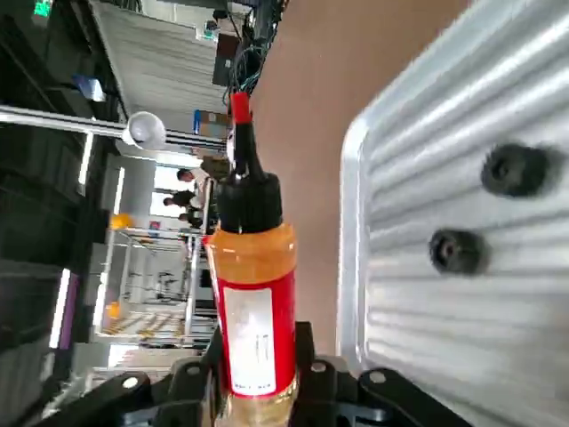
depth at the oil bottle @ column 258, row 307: 11.2 cm
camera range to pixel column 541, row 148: 13.0 cm
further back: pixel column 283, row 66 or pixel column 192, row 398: Pixel column 283, row 66
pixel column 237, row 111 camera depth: 10.5 cm
